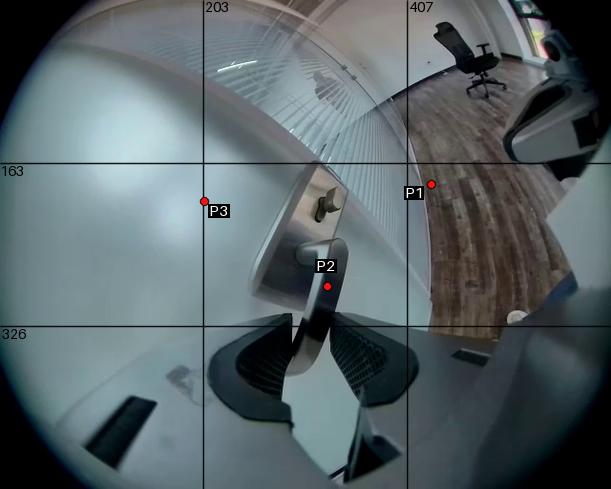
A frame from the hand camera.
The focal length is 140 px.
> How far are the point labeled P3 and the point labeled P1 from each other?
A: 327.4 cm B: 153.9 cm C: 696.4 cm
B: 153.9 cm
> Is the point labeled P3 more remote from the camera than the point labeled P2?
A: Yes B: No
A: Yes
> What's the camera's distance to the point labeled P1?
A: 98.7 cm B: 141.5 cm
A: 98.7 cm
